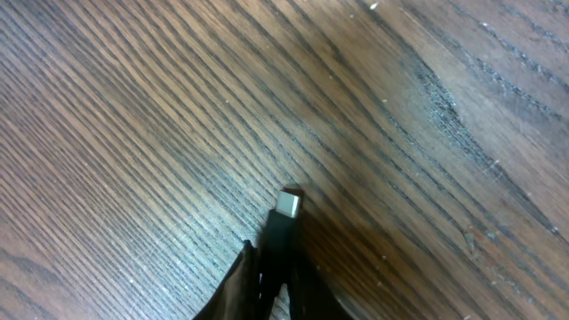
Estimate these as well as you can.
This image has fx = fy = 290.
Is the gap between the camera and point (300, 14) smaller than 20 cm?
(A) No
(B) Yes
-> B
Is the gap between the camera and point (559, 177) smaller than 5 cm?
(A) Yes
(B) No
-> B
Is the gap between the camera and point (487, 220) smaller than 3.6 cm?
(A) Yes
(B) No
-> B
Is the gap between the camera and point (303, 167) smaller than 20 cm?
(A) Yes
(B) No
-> A
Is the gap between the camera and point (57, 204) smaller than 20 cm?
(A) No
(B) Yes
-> B
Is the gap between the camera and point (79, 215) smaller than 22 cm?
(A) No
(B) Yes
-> B
